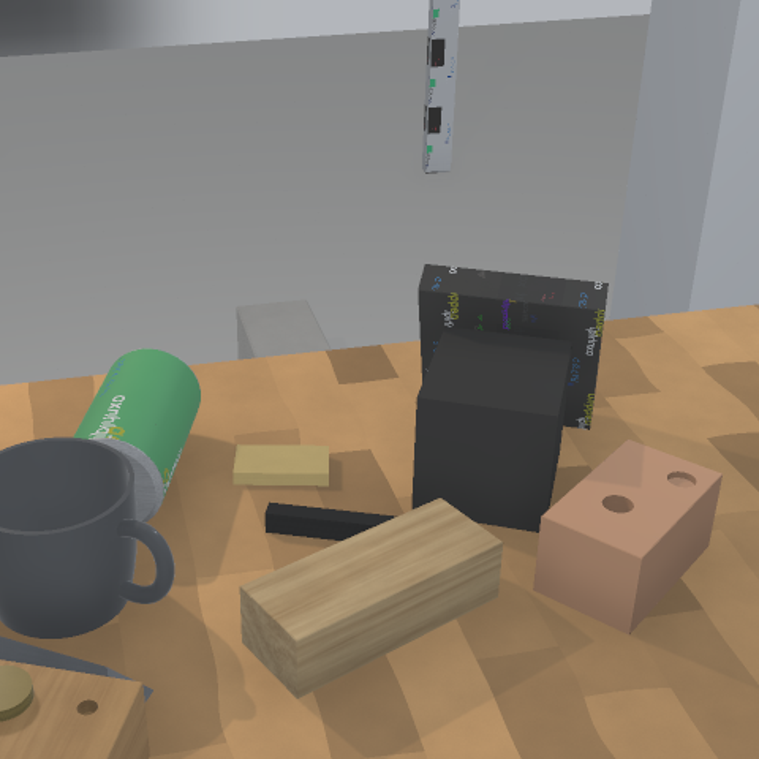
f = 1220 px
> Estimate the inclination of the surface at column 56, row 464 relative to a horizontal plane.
89 degrees
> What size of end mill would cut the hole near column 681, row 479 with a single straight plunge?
0.6 in
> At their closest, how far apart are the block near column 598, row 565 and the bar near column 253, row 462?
6.1 in
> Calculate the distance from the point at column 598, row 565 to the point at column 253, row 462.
9.4 in
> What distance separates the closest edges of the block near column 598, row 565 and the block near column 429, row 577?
0.9 in
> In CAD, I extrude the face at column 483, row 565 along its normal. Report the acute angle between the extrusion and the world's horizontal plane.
0 degrees
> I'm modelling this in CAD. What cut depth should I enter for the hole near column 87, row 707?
0.3 in
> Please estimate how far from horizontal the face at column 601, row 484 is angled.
0 degrees
